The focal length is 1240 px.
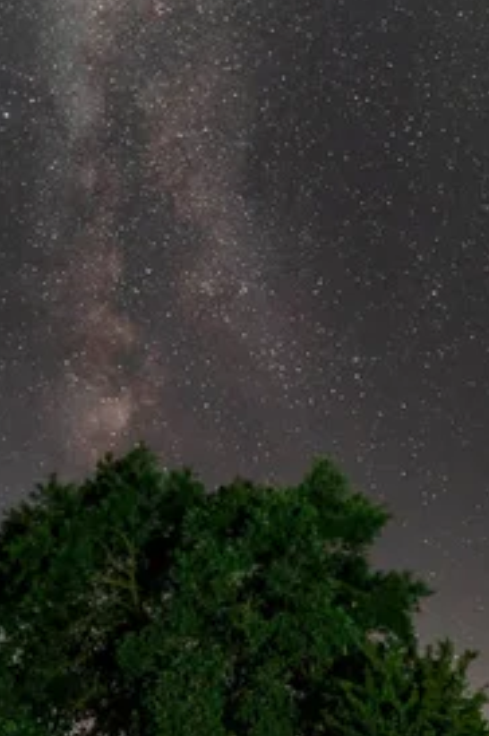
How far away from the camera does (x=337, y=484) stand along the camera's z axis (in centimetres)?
2726

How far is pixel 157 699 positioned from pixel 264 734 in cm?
224

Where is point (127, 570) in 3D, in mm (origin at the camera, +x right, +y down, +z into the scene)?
(-2495, 4375, 26234)

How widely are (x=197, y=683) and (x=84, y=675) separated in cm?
362

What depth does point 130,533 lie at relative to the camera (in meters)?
26.5

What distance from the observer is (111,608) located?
2607 centimetres

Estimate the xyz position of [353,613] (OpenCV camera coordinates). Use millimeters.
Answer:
(2354, 5366, 26634)

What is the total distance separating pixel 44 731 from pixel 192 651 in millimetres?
3515

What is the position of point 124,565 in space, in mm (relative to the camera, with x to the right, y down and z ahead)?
(-2543, 4246, 26149)

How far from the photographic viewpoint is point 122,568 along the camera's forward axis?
85.8ft

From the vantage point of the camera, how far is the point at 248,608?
2412 cm

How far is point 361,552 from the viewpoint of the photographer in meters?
27.3

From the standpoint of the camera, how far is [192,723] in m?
23.1

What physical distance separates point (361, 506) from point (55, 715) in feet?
26.2

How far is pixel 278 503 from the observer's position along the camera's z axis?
25707 millimetres

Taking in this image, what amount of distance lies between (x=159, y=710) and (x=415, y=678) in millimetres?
5417

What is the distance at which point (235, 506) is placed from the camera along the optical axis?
26241mm

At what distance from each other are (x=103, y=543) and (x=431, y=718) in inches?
302
